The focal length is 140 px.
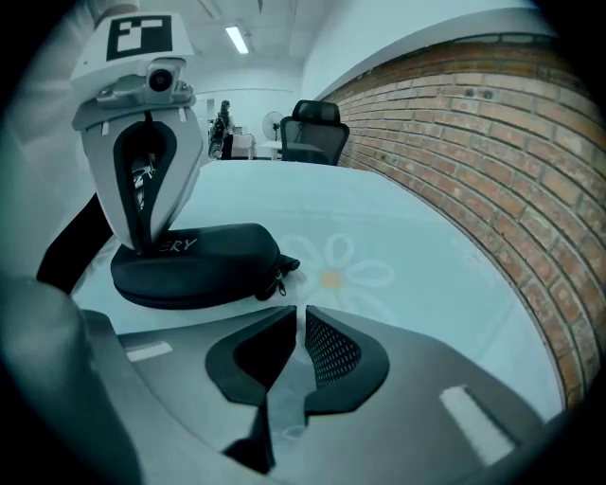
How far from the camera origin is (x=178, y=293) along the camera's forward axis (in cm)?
7.1

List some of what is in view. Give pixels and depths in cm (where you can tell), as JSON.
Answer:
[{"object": "case", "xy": [194, 265], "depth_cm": 7.6}, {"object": "office chair", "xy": [317, 124], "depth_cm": 87.2}, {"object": "brick wall", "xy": [473, 124]}]

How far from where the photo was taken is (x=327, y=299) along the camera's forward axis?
0.123 m

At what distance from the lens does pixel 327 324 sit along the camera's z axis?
0.080m

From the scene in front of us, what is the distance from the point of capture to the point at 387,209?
0.295 m

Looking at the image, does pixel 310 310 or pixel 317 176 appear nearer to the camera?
pixel 310 310

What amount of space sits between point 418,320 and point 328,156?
43.41 inches

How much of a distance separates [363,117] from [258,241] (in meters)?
1.165

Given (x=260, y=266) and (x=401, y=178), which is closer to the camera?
(x=260, y=266)

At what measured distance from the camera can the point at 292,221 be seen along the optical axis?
0.215 m

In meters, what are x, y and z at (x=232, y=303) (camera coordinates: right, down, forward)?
(-0.062, 0.057, 0.109)

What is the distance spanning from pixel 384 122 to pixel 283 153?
0.711 meters

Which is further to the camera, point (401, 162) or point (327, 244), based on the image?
point (401, 162)

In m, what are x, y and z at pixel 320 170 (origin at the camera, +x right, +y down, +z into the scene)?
(0.058, -0.243, 0.489)

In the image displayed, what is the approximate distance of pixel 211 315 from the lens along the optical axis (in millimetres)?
97

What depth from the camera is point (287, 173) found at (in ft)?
1.364

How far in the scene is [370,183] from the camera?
454 mm

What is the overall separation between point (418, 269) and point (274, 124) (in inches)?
143.57
